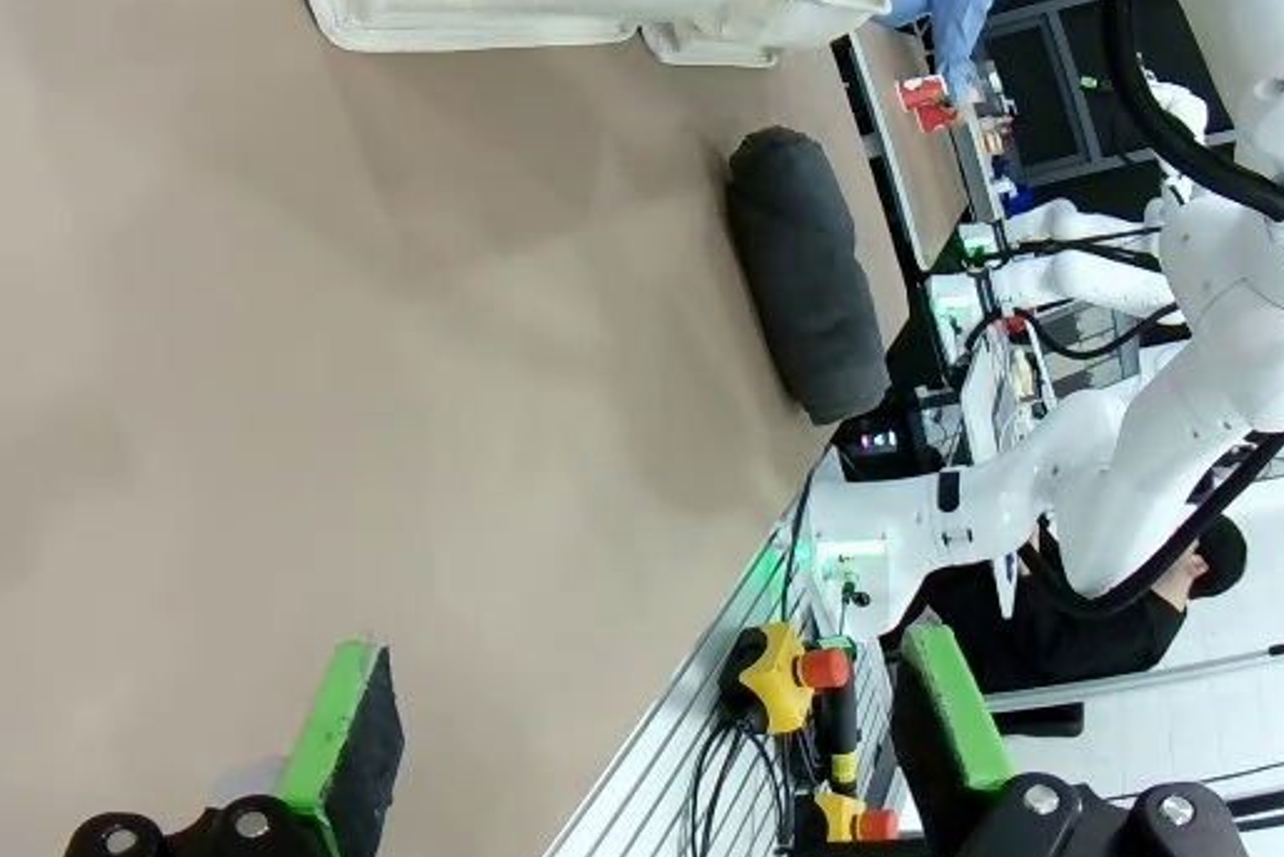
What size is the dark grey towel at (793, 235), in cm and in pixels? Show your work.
Real size ≈ 20.9 cm
Endpoints: (760, 134), (853, 414)
Size in pixels = √((853 - 760)² + (414 - 134)²) = 295 px
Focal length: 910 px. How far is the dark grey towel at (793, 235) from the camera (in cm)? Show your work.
Distance from the camera = focal length × real size / size in pixels = 910 × 20.9 / 295 = 64.5 cm
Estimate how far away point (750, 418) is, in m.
0.594
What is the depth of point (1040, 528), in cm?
98.9
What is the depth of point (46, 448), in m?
0.198
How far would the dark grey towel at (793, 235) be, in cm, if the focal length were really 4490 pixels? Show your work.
Distance from the camera = focal length × real size / size in pixels = 4490 × 20.9 / 295 = 318.1 cm
